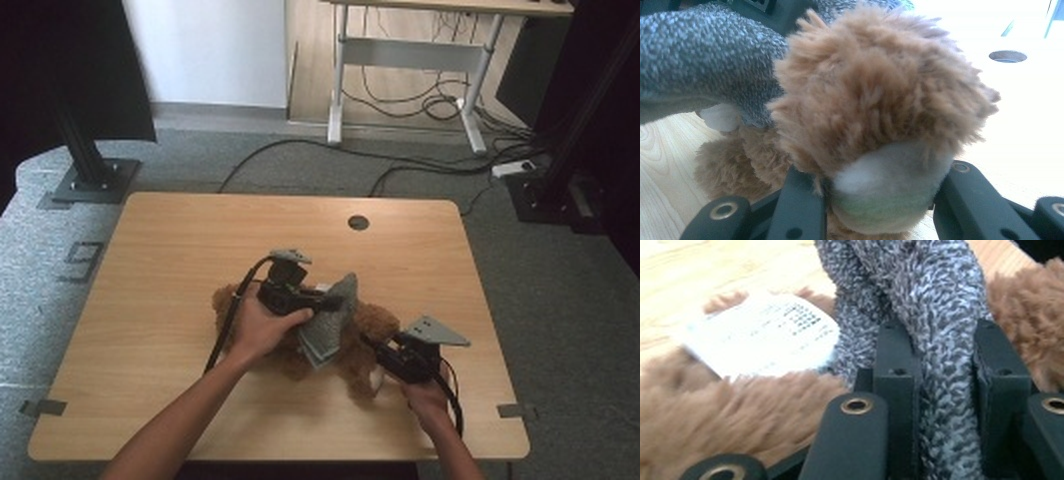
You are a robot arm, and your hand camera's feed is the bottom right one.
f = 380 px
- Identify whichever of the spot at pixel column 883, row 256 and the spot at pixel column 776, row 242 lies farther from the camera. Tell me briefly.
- It would be the spot at pixel column 776, row 242.
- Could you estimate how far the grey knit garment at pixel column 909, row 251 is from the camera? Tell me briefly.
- It's 4.2 inches away.
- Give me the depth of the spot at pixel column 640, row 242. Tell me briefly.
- 10.0 inches.
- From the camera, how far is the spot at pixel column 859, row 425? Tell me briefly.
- About 2.8 inches from the camera.
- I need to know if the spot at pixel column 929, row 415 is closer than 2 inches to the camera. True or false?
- false
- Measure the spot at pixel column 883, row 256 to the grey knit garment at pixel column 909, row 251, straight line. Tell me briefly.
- That's roughly 0.5 inches.
